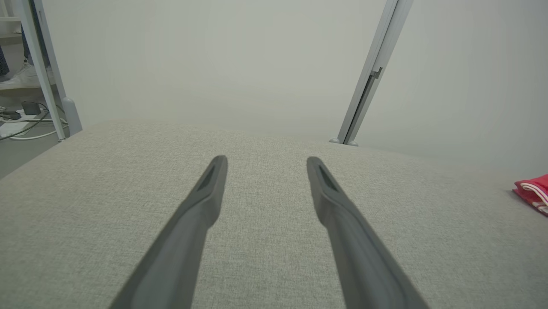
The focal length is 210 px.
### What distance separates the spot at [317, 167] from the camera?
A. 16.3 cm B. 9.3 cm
B

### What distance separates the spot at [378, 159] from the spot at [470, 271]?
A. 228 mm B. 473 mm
A

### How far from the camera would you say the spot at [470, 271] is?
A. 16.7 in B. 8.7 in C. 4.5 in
B

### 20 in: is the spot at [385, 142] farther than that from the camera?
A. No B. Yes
B

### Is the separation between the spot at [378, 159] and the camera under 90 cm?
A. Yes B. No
A

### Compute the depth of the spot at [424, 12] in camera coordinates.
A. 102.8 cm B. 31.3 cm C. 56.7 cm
C

